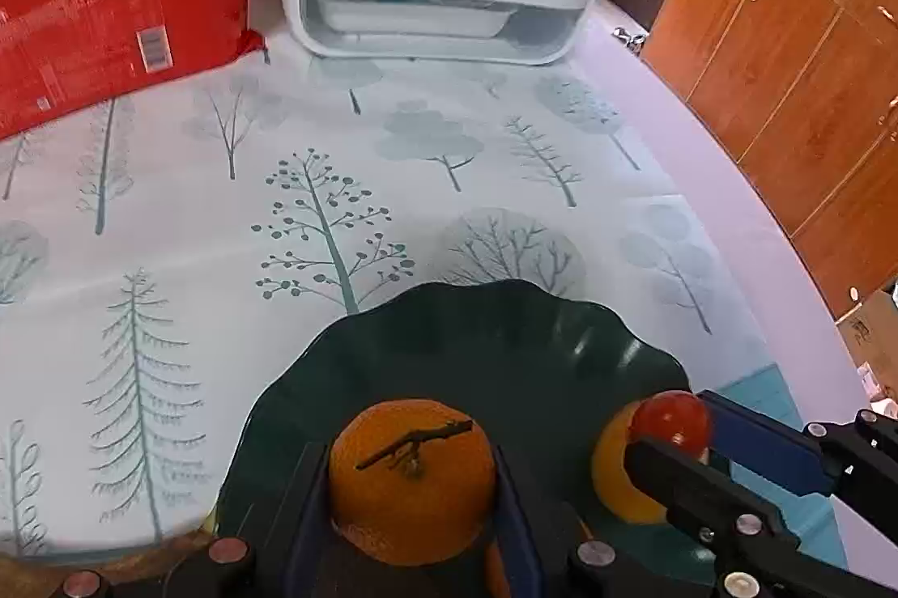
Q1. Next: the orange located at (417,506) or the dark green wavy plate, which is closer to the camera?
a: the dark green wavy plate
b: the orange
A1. b

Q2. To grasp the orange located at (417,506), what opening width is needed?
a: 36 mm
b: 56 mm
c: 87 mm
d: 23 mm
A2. a

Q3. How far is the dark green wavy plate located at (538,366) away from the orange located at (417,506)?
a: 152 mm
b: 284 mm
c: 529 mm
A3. a

